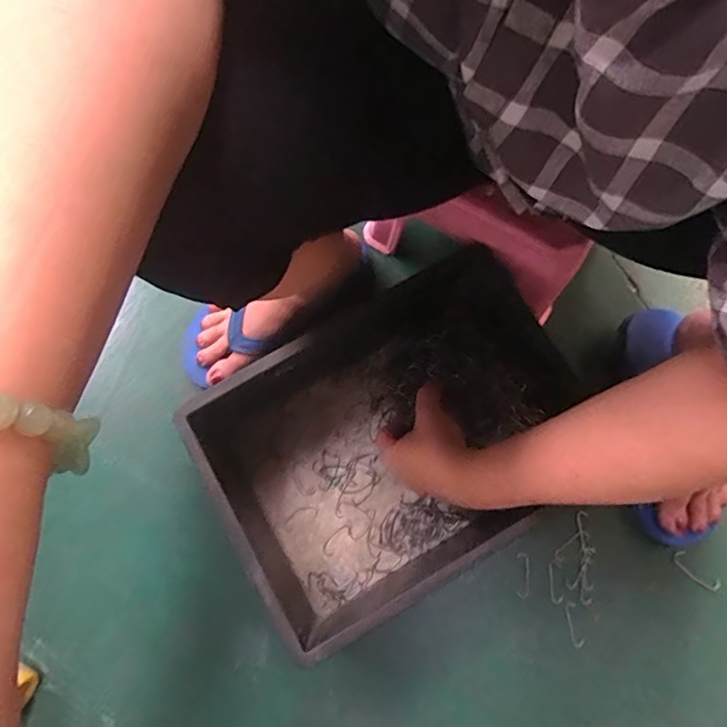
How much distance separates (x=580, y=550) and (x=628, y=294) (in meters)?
0.30

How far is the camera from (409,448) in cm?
44.5

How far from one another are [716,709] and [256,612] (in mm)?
469

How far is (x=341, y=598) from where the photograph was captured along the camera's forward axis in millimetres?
551

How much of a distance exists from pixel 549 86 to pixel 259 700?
569 mm

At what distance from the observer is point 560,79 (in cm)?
23.2

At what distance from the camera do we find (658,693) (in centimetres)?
54.2

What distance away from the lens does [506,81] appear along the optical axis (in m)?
0.23

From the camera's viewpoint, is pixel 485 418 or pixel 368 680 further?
pixel 368 680

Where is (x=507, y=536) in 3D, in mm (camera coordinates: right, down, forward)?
(123, 148, 461)

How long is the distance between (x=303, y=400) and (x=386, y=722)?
0.33 meters

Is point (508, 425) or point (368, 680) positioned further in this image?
point (368, 680)

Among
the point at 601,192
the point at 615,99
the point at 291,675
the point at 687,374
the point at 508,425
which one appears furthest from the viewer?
the point at 291,675

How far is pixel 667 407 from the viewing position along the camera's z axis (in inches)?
12.36

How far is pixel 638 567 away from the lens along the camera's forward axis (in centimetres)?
56.0

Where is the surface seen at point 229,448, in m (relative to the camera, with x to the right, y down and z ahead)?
(-0.142, 0.090, 0.575)

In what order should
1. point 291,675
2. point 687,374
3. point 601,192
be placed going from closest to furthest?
1. point 601,192
2. point 687,374
3. point 291,675

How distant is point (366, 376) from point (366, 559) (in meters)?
0.20

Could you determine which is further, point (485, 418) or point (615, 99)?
point (485, 418)

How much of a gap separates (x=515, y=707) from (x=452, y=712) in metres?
0.06

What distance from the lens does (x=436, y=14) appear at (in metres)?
0.23

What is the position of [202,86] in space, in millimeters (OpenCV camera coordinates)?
(-56, -97, 190)

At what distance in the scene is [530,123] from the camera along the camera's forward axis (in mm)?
248
